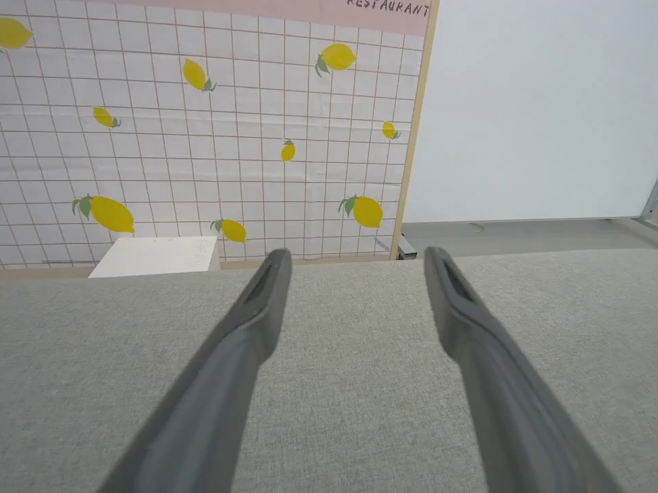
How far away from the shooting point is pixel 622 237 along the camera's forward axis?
1323 mm

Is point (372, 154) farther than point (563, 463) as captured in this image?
Yes

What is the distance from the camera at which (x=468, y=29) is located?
2.840 feet

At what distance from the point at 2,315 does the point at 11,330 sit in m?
0.028

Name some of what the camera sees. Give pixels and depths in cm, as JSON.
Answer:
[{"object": "lemon-printed sheet", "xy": [147, 137], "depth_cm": 70.6}]

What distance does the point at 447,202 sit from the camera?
3.726 ft

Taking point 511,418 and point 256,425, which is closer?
point 511,418

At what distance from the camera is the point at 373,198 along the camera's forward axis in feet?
2.839

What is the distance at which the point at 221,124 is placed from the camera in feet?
2.356

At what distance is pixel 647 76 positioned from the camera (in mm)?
1029

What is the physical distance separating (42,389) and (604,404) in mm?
367

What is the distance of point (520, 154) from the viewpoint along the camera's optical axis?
109.3 centimetres

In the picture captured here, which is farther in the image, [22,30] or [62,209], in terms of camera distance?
[62,209]

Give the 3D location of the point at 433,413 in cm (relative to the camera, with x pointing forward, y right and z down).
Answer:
(20.9, 6.5, 10.4)

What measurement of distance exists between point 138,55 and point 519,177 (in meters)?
1.152

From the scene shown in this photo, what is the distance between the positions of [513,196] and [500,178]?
0.105 m

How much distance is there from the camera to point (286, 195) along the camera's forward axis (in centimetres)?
82.3

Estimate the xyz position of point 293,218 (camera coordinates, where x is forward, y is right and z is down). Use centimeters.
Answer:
(85.7, -9.0, -7.3)
